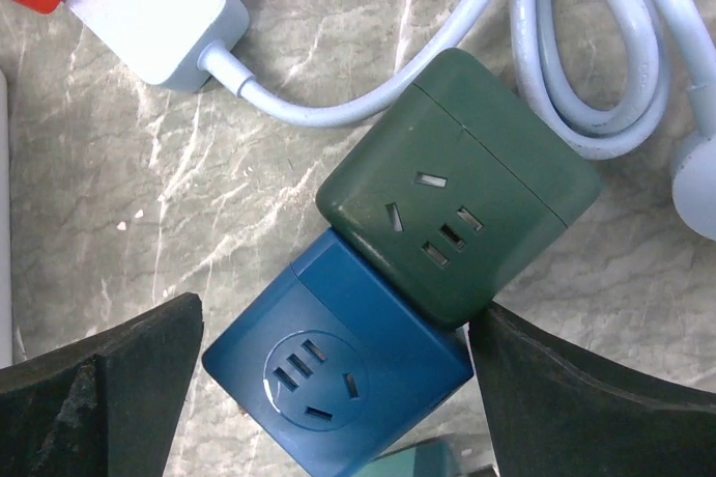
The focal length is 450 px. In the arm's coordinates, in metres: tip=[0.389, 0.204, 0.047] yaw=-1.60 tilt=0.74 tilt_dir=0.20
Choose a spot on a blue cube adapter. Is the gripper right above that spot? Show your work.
Blue cube adapter: at (337, 368)
Going straight down, the gripper lands at: (332, 303)
Gap right in the picture ≈ 0.007 m
Gap up in the picture ≈ -0.012 m
Picture right, in the arm's axes = (cos(yaw), sin(yaw)) = (cos(-1.60), sin(-1.60)) = (-0.029, -1.000)
Picture up, in the arm's axes = (-sin(yaw), cos(yaw)) = (1.000, -0.029)
Move = gap right × picture right + gap up × picture up = 0.007 × (-0.029, -1.000) + (-0.012) × (1.000, -0.029) = (-0.012, -0.007) m
Target = tip + move = (0.389, 0.204) + (-0.012, -0.007) = (0.377, 0.197) m
Length of the move = √((-0.012)² + (-0.007)²) = 0.014 m
Lined up (within 0.02 m)? 0.014 < 0.02, so yes
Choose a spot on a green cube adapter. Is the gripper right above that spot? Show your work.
Green cube adapter: at (459, 187)
Going straight down, the gripper lands at: (332, 303)
Gap right in the picture ≈ 0.039 m
Gap up in the picture ≈ 0.039 m
Picture right, in the arm's axes = (cos(yaw), sin(yaw)) = (cos(-1.60), sin(-1.60)) = (-0.029, -1.000)
Picture up, in the arm's axes = (-sin(yaw), cos(yaw)) = (1.000, -0.029)
Move = gap right × picture right + gap up × picture up = 0.039 × (-0.029, -1.000) + 0.039 × (1.000, -0.029) = (0.038, -0.040) m
Target = tip + move = (0.389, 0.204) + (0.038, -0.040) = (0.427, 0.164) m
Length of the move = √(0.038² + (-0.040)²) = 0.055 m
Lined up (within 0.02 m)? 0.055 ≥ 0.02, so no
